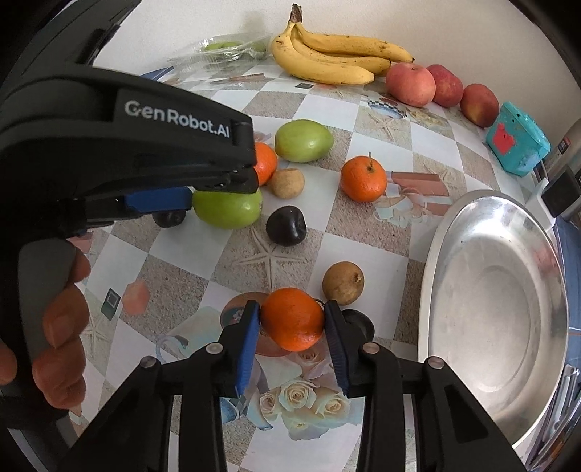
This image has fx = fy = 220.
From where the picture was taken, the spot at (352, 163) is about 15.0 cm away.
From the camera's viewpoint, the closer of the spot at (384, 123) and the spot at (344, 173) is the spot at (344, 173).
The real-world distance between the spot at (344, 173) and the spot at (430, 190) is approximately 9.2 cm.
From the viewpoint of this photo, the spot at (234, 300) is 14.5 cm away.
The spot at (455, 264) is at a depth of 14.2 cm.
